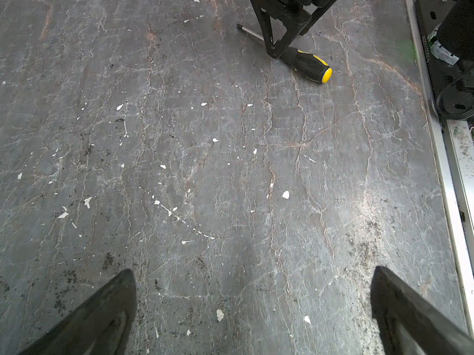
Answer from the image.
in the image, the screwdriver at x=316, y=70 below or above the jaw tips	above
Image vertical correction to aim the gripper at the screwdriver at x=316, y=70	up
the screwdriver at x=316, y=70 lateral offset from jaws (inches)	3.1 right
